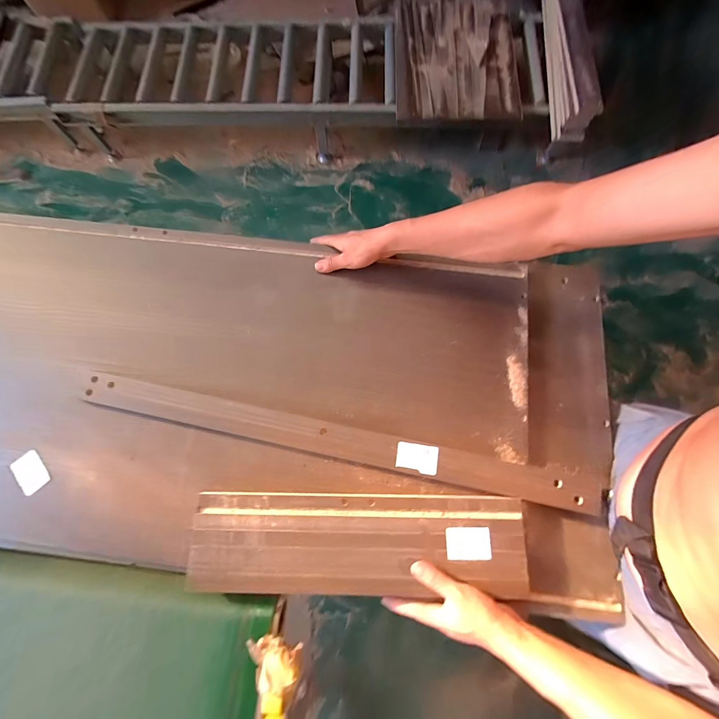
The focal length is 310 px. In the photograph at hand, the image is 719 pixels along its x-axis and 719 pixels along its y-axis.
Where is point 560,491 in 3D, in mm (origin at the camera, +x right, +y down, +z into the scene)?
(299, 197, 469)

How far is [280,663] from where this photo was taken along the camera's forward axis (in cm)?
41.0

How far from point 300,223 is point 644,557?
5.608ft

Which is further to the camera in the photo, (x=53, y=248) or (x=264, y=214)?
(x=264, y=214)

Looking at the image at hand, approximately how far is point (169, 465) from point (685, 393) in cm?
191.7

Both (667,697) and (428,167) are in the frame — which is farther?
(428,167)

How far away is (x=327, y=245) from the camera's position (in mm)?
584

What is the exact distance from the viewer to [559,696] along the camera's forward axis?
0.334m

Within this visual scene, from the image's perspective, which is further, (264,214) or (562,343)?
(264,214)

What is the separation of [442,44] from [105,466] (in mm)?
2105

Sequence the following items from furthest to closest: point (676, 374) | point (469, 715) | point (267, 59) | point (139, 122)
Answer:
point (267, 59) > point (139, 122) > point (676, 374) > point (469, 715)

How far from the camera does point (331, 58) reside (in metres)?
1.813

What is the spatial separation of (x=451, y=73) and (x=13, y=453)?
2029 mm

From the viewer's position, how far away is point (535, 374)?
553mm

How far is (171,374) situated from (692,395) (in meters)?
1.938

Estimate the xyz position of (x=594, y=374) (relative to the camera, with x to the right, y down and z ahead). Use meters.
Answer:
(0.418, 0.026, 0.558)

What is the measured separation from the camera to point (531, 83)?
4.809ft

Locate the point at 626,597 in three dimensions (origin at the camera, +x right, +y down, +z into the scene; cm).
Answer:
(38.5, 34.3, 45.3)

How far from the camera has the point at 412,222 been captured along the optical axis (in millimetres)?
489

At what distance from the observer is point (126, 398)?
1.688 feet

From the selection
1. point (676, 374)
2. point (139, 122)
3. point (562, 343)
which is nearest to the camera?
point (562, 343)

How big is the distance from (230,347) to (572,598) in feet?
2.188

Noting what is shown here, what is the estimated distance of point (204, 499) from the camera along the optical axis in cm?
47.4
